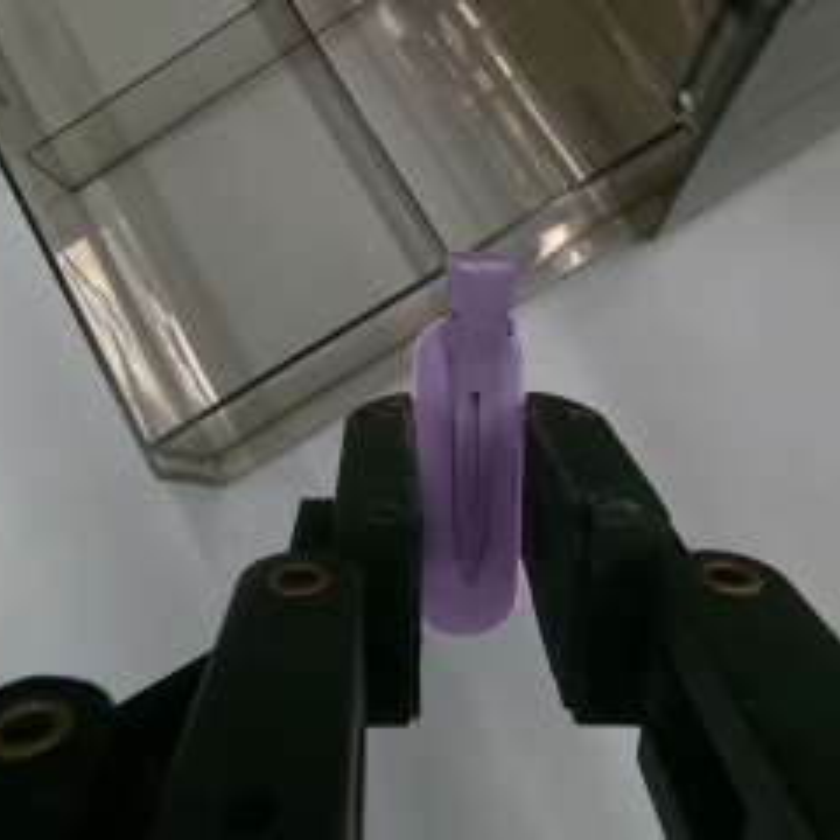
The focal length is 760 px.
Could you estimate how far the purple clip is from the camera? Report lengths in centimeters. 8.8 cm
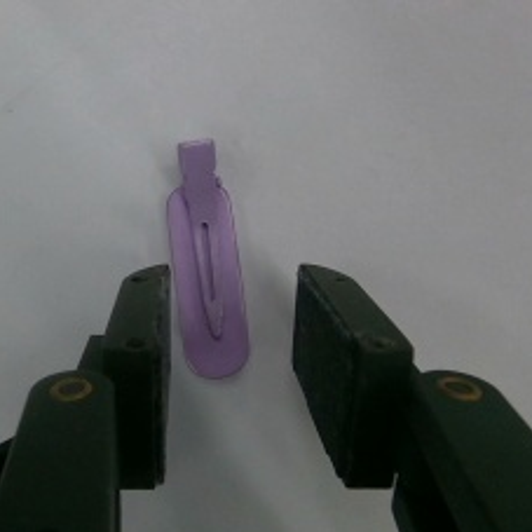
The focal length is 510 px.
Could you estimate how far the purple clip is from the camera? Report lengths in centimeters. 11.6 cm
